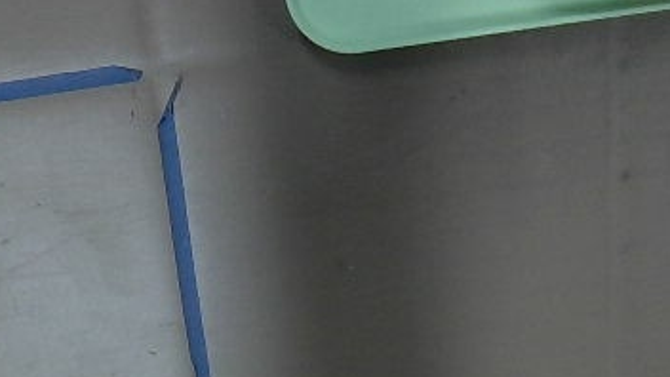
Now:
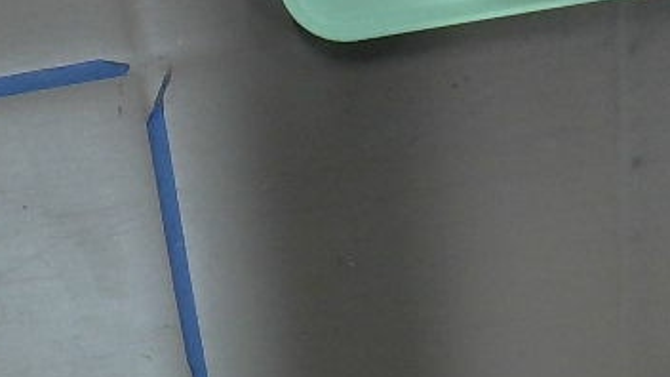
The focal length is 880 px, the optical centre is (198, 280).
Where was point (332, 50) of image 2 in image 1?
[335, 61]
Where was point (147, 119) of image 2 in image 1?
[158, 122]
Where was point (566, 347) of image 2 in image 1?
[556, 352]
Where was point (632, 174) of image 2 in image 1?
[622, 186]
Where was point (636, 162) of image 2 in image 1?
[626, 175]
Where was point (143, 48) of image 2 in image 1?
[156, 55]
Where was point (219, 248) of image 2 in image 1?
[224, 249]
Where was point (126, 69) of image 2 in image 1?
[139, 75]
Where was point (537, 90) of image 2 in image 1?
[531, 104]
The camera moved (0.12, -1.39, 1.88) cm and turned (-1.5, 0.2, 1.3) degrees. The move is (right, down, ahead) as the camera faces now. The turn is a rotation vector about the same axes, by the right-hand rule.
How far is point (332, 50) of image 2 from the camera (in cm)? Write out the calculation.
Match in image 1: (335, 61)
Lens distortion: small
Corrected for the turn = (335, 61) rotated by (1.5, -0.2, -1.3) degrees = (327, 33)
Parallax in y = 33 - 50 = -17 px
Pixels from centre = 33 - 280 = -247 px
Depth = (focal length * move down - pixels from centre * move ahead) / parallax = (880 * (-1.39) - (-247) * 1.88) / (-17) = (-1223.2 - (-464.36)) / (-17) = -758.84 / (-17) = 44.6 cm
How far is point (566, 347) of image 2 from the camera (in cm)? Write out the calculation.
Match in image 1: (556, 352)
Lens distortion: small
Corrected for the turn = (556, 352) rotated by (1.5, -0.2, -1.3) degrees = (553, 321)
Parallax in y = 321 - 347 = -26 px
Pixels from centre = 321 - 280 = 41 px
Depth = (focal length * move down - pixels from centre * move ahead) / parallax = (880 * (-1.39) - 41 * 1.88) / (-26) = (-1223.2 - 77.08) / (-26) = -1300.28 / (-26) = 50.0 cm
